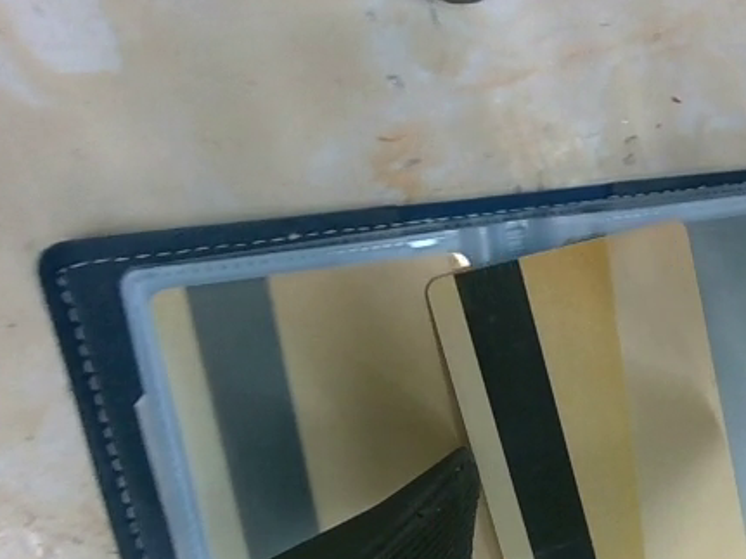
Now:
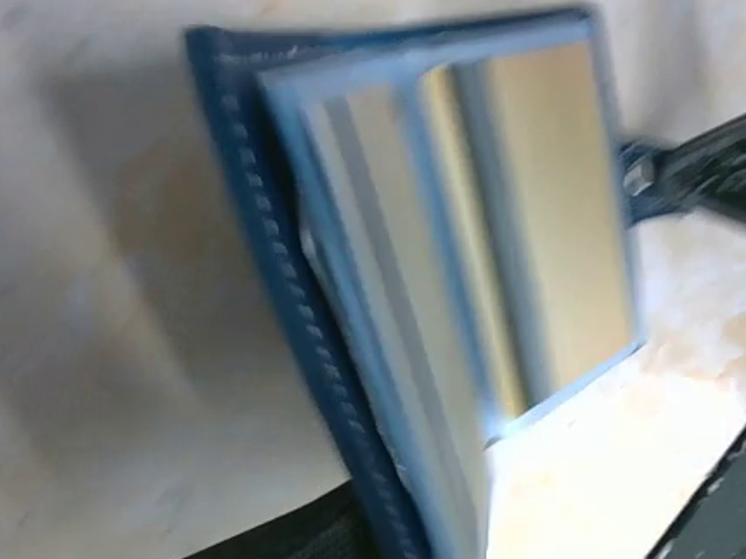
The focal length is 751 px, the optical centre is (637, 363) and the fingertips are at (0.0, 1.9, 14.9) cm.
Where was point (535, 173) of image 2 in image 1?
[721, 346]
